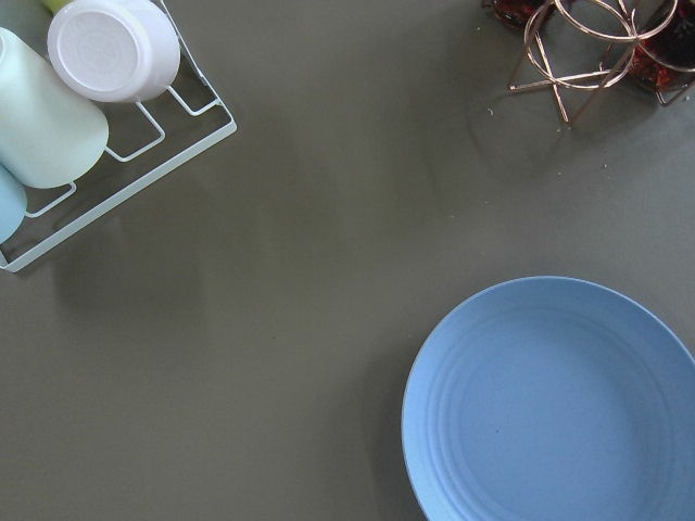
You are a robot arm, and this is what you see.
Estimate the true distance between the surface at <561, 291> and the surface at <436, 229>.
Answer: 11.0 centimeters
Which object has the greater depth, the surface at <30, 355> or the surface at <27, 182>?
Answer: the surface at <30, 355>
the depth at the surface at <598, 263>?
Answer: 41.5 centimeters
